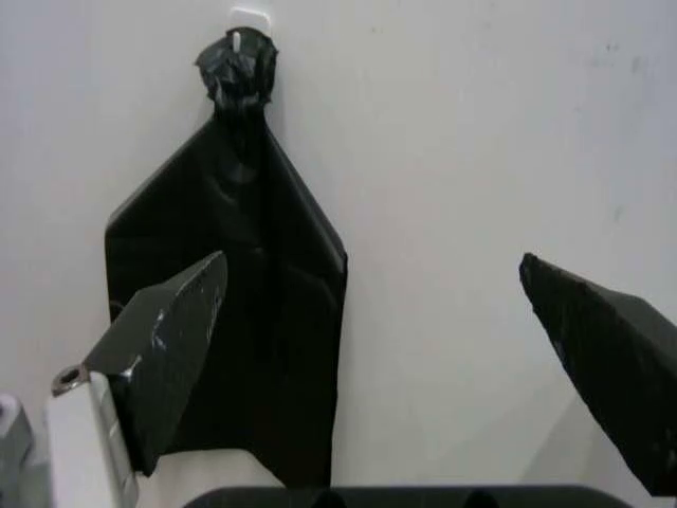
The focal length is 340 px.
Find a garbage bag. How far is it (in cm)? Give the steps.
Position in the image: (229, 195)
Endpoints: (106, 257), (346, 257)
Size in the image = 346 - 106 = 240 px
True size ≈ 28.2 cm
Distance = focal length * true size / size in the image = 340 * 28.2 / 240 = 40.0 cm
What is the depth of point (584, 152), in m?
0.377
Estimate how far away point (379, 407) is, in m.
0.461
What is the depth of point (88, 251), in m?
0.463
